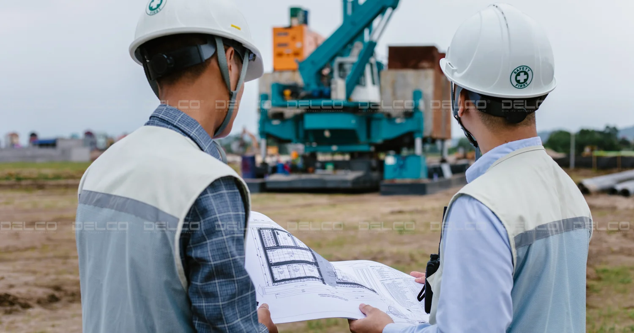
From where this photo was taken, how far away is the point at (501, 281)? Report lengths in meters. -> That's 1.60 meters.
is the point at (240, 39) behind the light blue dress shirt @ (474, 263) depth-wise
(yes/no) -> Yes
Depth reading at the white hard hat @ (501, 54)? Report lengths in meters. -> Looks like 1.83 meters.
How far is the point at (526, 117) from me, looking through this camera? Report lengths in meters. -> 1.81 meters from the camera.
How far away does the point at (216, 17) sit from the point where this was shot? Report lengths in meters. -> The point at (216, 17) sits about 1.85 meters away.
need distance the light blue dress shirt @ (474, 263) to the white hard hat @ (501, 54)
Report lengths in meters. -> ~0.61 meters
